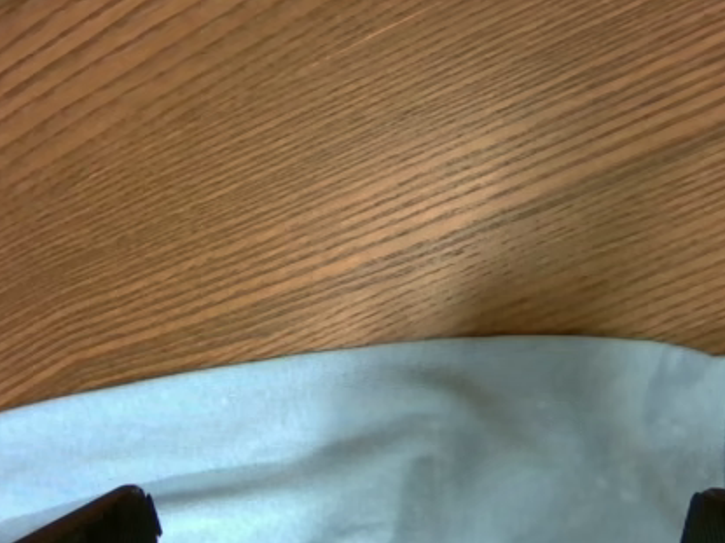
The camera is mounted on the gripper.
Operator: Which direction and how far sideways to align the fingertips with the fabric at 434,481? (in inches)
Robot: right: 0.2
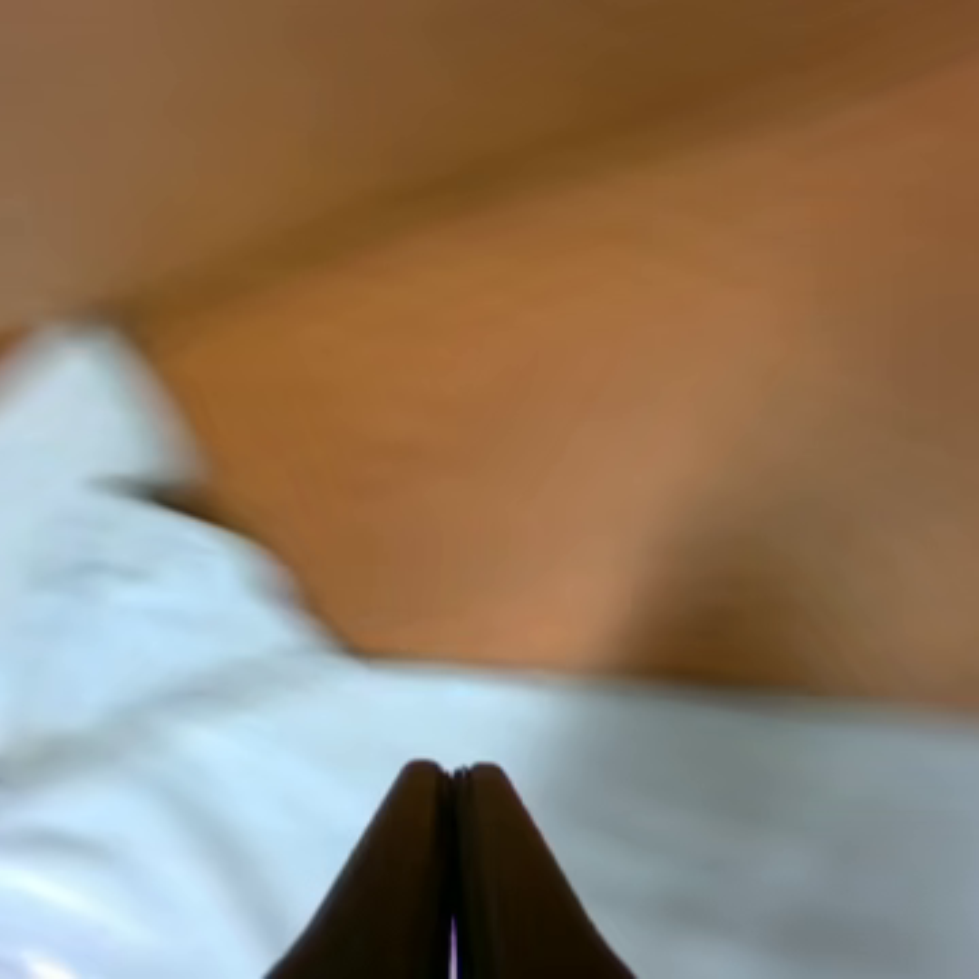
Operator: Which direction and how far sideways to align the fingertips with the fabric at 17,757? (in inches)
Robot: left: 5.9
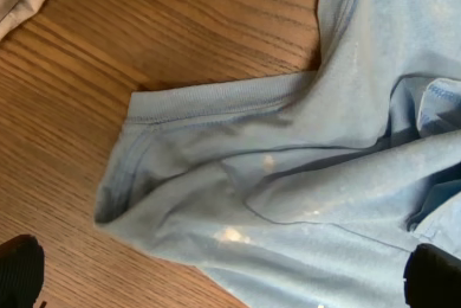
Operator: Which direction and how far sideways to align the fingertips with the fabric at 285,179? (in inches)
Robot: right: 1.3
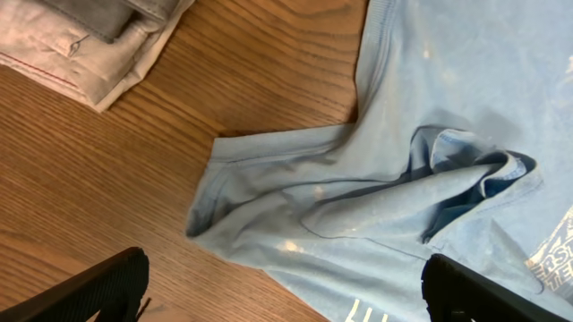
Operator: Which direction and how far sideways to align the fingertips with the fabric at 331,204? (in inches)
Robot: right: 1.3
